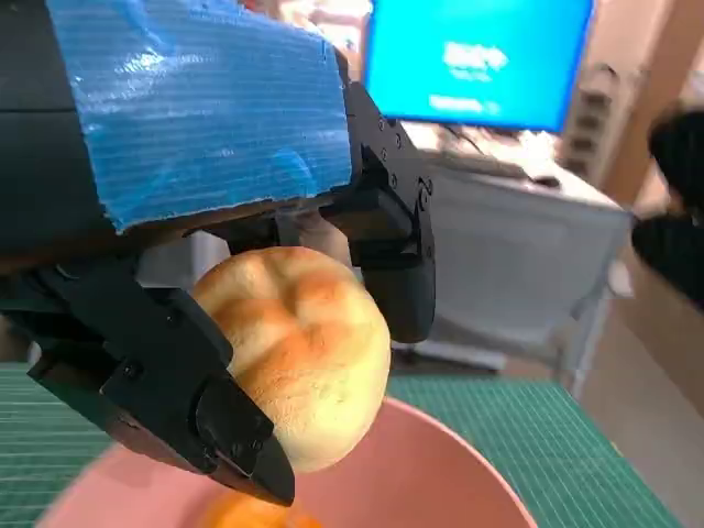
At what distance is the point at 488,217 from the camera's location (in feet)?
3.099

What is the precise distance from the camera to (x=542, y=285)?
0.991 m

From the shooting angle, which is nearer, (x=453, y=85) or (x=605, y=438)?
(x=605, y=438)

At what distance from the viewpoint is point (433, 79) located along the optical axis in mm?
1032

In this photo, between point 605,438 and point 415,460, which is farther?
point 605,438

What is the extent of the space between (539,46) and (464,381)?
0.896 m

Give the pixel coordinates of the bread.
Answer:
(303,352)

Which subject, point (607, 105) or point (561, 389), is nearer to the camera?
point (561, 389)

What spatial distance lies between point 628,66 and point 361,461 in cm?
455.0

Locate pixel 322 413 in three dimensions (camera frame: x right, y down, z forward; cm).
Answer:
(-0.7, 3.8, 11.1)

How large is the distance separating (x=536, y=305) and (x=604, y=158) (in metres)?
3.724

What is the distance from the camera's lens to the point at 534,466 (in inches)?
13.41

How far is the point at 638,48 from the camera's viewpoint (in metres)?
3.599

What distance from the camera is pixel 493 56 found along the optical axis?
1.004 meters

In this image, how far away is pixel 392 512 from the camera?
0.808ft

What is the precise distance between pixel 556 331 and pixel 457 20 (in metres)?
0.764

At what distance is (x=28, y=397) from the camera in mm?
344

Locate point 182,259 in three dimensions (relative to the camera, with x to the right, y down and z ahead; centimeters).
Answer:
(-56.2, -2.6, 143.6)
